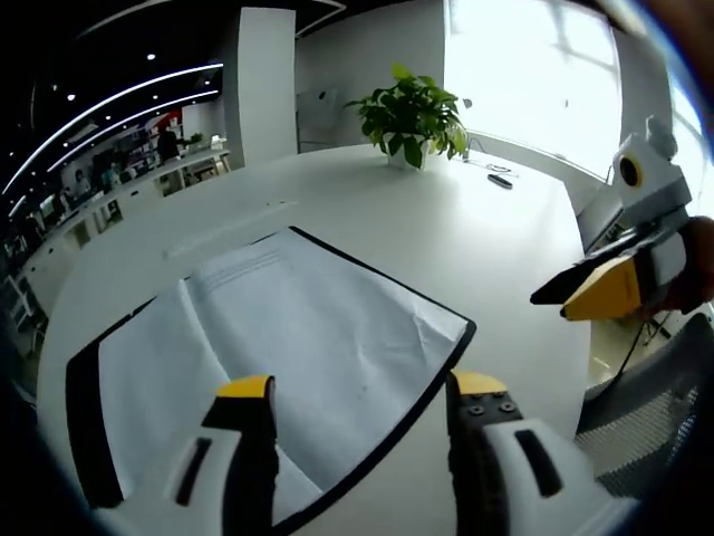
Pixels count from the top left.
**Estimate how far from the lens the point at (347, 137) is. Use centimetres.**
275.3 centimetres.

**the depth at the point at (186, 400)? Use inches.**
5.2 inches.

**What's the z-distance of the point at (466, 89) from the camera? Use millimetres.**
1578 millimetres.

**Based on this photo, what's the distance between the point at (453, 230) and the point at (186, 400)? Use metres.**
0.428 metres.

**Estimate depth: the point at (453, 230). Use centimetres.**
37.8 centimetres.

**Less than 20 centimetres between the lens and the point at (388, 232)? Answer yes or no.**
No.

